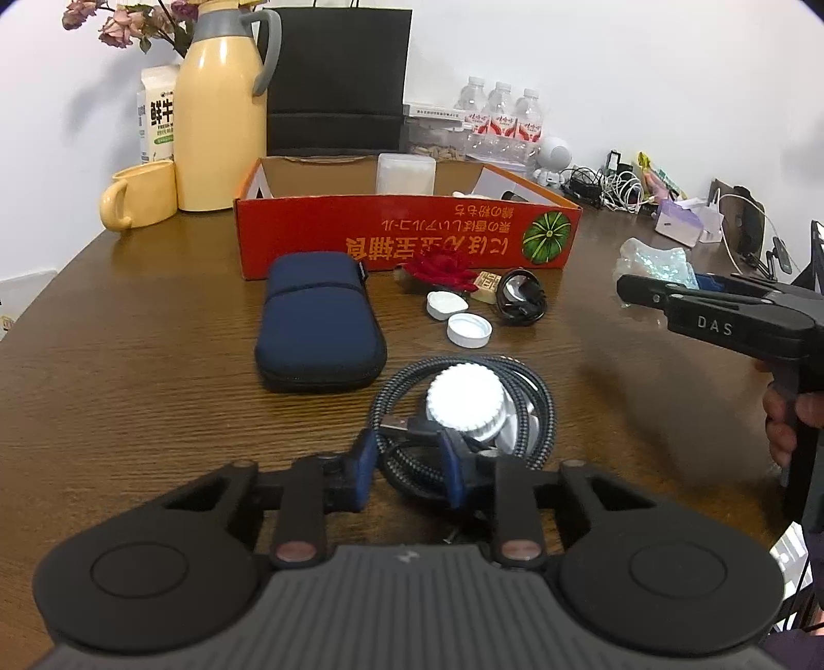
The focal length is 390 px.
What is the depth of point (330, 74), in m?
0.505
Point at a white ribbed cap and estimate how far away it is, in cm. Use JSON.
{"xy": [464, 399], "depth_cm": 17.5}
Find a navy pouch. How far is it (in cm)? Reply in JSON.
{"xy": [322, 340], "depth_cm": 20.2}
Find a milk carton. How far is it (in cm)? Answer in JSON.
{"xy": [155, 96], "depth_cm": 38.9}
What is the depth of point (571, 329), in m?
0.288
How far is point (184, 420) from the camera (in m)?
0.176
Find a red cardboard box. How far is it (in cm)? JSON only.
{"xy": [287, 210], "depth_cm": 27.2}
